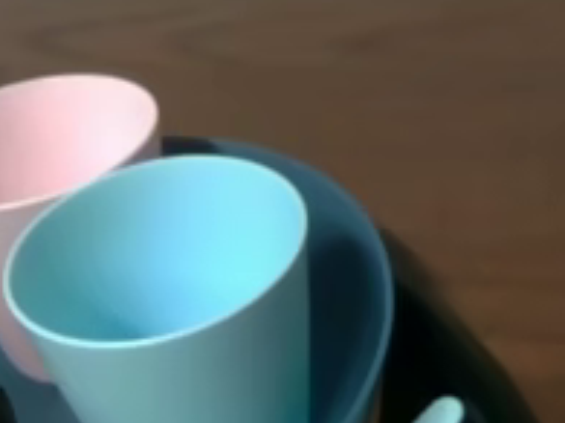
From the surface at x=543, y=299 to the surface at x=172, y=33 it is 12.1 inches.
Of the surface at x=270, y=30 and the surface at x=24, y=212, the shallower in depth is the surface at x=24, y=212.
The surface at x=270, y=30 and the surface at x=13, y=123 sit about 9.8 inches from each other.
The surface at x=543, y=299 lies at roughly 13.5 inches from the camera.
